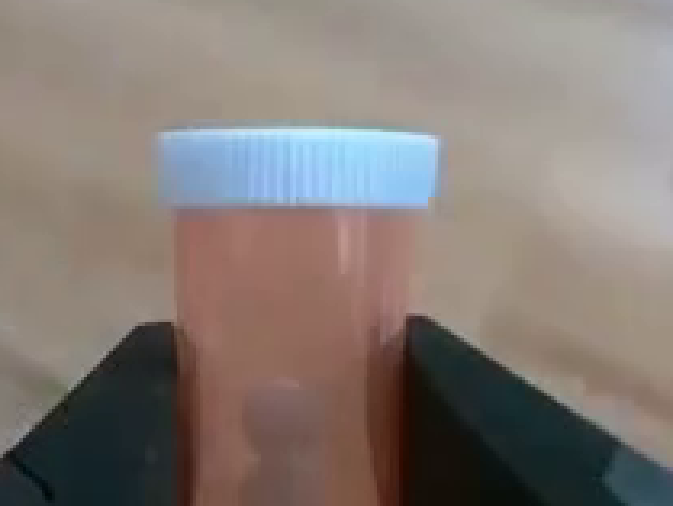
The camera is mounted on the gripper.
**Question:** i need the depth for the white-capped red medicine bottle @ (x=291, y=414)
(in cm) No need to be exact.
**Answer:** Approx. 9cm.

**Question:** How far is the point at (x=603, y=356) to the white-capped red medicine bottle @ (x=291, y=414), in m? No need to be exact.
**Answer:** Approx. 0.13m.

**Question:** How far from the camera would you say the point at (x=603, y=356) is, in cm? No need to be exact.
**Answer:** Approx. 20cm.

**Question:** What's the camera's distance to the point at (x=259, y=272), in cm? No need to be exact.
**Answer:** Approx. 9cm.

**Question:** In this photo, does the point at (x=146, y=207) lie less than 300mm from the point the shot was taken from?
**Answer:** Yes.

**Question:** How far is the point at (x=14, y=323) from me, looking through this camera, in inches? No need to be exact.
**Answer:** Approx. 8in.

